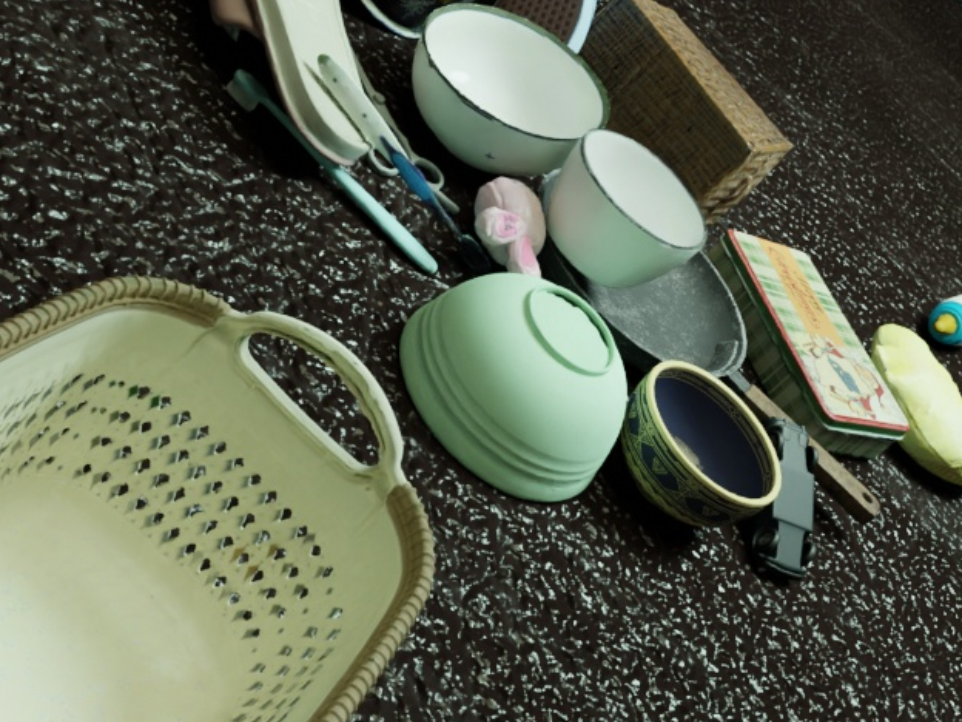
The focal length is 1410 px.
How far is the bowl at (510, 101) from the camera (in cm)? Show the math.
Edge pixels: (412, 95), (606, 96)
Actual span across the line of sight ≈ 14.6 cm
Span in pixels = √((606 - 412)² + (96 - 95)²) = 194 px
Depth = focal length × actual span / span in pixels = 1410 × 14.6 / 194 = 106.1 cm
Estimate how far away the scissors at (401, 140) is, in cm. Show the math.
Edge pixels: (356, 69), (458, 213)
Actual span across the line of sight ≈ 12.7 cm
Span in pixels = √((458 - 356)² + (213 - 69)²) = 176 px
Depth = focal length × actual span / span in pixels = 1410 × 12.7 / 176 = 101.7 cm
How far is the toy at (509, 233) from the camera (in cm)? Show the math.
Edge pixels: (509, 178), (509, 271)
Actual span across the line of sight ≈ 6.4 cm
Span in pixels = 271 - 178 = 93 px
Depth = focal length × actual span / span in pixels = 1410 × 6.4 / 93 = 97.0 cm
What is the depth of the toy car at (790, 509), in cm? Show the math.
Edge pixels: (795, 423), (776, 574)
Actual span across the line of sight ≈ 10.5 cm
Span in pixels = √((795 - 776)² + (574 - 423)²) = 152 px
Depth = focal length × actual span / span in pixels = 1410 × 10.5 / 152 = 97.4 cm
